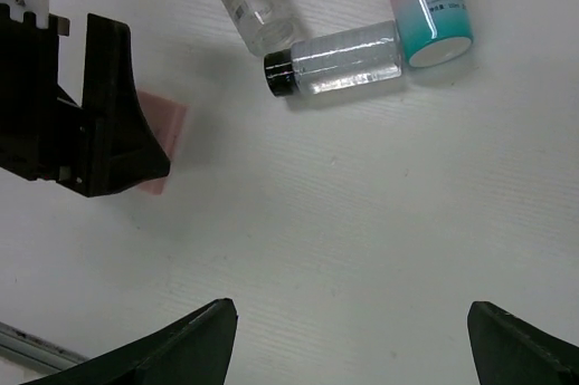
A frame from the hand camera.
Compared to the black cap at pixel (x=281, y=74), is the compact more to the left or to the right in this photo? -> left
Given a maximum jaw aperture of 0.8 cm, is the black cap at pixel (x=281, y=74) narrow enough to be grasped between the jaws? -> No.
